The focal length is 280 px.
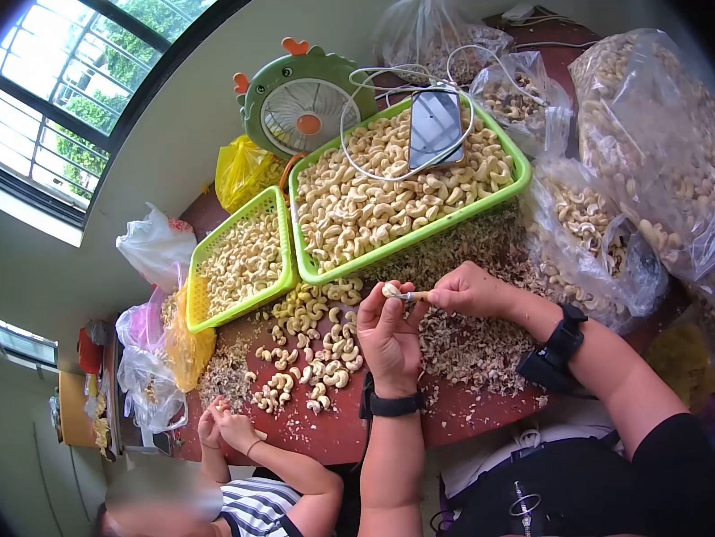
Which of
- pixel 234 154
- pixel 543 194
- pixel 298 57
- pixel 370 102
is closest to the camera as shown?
pixel 543 194

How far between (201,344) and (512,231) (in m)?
0.658

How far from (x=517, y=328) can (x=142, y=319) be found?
1004 mm

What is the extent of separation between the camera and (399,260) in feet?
1.370

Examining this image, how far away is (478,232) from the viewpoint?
33.7cm

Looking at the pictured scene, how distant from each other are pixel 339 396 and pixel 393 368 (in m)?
0.152

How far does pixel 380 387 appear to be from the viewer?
0.986 ft

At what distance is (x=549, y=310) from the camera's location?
0.248 m

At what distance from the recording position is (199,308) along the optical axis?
56.9 cm

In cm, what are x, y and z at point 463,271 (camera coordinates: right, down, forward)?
(11.8, 0.2, 29.0)

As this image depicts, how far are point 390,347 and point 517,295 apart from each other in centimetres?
15.5

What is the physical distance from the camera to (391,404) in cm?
28.7

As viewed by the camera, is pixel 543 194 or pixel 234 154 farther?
pixel 234 154

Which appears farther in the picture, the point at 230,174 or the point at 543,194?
the point at 230,174

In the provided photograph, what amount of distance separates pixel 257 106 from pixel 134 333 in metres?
0.855

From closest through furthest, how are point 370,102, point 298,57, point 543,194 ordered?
point 543,194, point 298,57, point 370,102

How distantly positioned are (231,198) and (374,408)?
1.855 feet

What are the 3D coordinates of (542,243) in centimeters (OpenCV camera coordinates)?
(22.9, -3.3, 28.5)

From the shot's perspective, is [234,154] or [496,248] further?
[234,154]

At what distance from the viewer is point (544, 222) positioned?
27.0 centimetres

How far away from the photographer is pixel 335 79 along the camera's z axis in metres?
0.365

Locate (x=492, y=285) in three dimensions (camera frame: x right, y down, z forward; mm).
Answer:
(149, 17, 279)

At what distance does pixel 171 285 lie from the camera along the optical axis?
71.6cm
